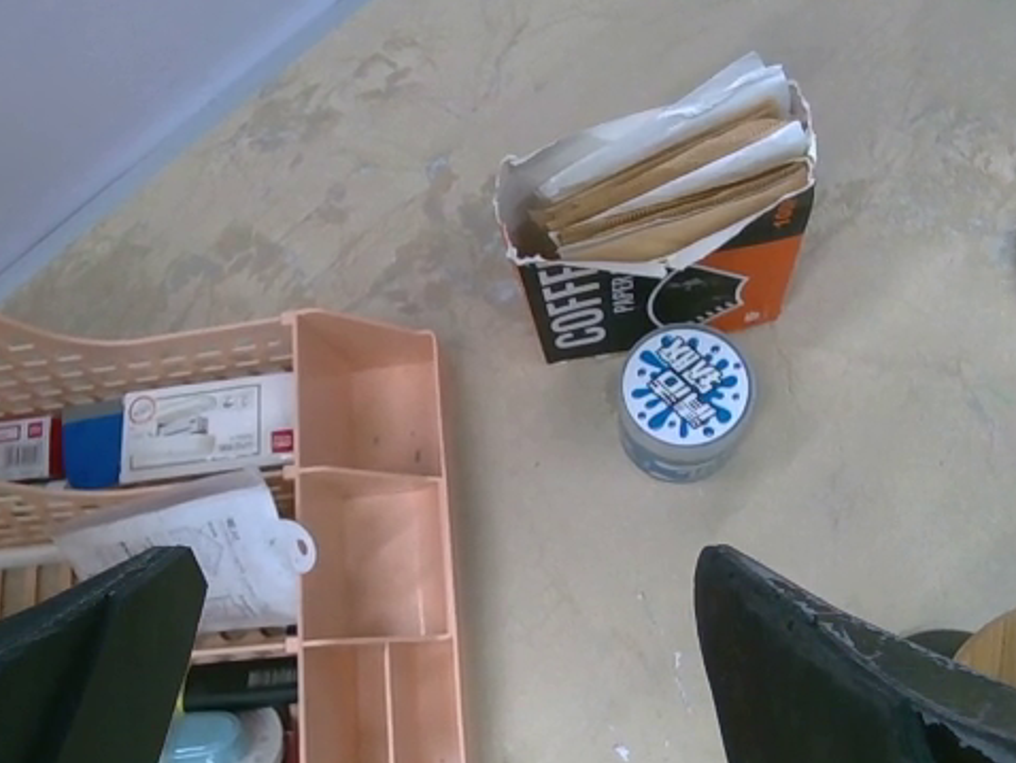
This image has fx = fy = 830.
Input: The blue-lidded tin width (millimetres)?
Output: The true width of the blue-lidded tin is 61 mm.
